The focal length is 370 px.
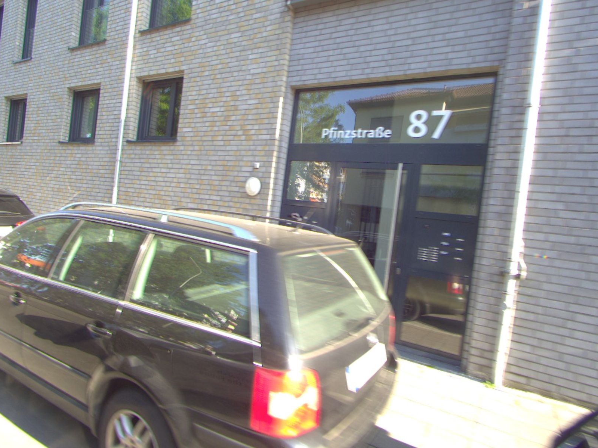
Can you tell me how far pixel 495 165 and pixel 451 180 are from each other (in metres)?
2.01

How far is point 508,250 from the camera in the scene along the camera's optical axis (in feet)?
13.0

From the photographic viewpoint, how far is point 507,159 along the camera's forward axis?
159 inches

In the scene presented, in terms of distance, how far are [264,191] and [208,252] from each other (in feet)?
12.2

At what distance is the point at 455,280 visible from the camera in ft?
14.3

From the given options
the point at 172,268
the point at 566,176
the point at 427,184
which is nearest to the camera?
the point at 172,268

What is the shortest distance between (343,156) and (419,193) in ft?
3.86

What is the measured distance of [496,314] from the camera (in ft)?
13.0

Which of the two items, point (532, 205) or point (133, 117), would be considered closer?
point (532, 205)

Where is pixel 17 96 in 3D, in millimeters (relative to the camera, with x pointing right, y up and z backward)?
(-7769, 3376, -10266)

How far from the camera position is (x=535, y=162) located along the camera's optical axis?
3.86m

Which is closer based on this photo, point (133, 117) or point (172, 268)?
point (172, 268)

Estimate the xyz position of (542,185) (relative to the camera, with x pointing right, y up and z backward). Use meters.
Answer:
(2.52, 0.38, -3.84)

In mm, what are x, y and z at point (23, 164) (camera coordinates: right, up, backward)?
(-7180, 1497, -9649)

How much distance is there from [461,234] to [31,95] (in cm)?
1077

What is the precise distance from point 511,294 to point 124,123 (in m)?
7.29

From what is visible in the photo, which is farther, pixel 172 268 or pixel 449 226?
pixel 449 226

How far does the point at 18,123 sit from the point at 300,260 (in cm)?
1229

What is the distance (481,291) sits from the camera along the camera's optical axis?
4.04m

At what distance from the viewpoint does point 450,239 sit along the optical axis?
176 inches

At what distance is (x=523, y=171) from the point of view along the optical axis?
375cm

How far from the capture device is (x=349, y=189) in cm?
824

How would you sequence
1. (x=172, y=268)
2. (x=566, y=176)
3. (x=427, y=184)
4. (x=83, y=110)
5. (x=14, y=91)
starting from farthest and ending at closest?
1. (x=14, y=91)
2. (x=83, y=110)
3. (x=427, y=184)
4. (x=566, y=176)
5. (x=172, y=268)
